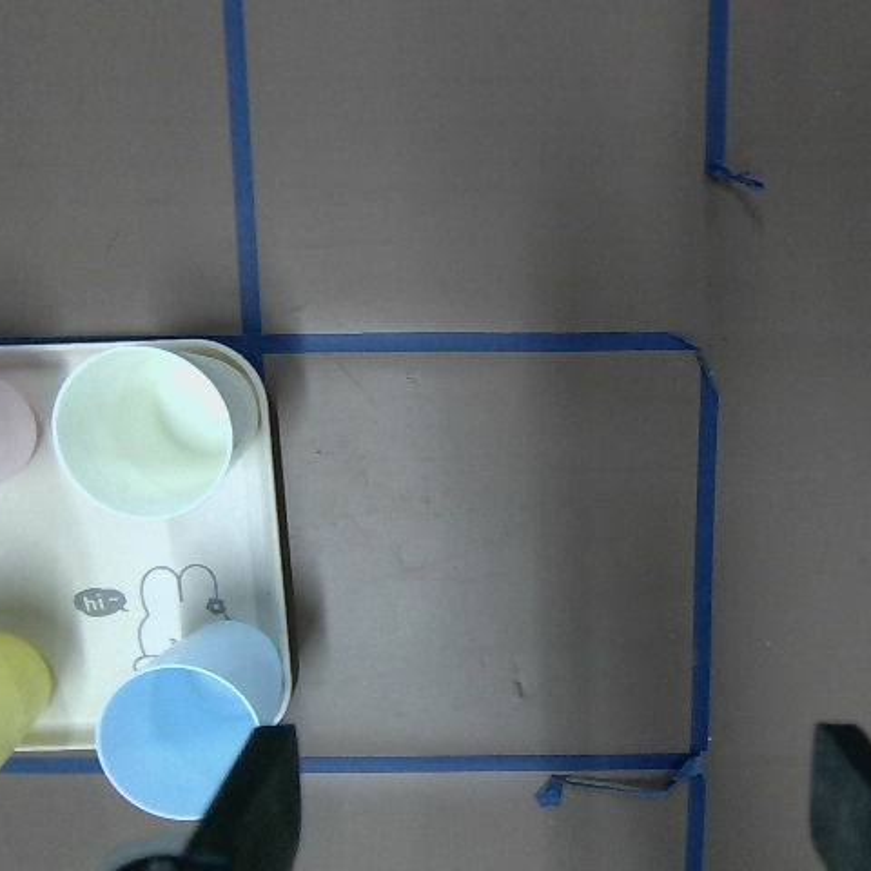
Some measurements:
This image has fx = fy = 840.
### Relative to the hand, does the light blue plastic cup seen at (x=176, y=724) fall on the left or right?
Left

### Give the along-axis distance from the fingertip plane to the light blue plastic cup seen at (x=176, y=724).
~268 millimetres

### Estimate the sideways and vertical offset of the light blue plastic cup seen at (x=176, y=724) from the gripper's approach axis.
183 millimetres to the left, 124 millimetres down

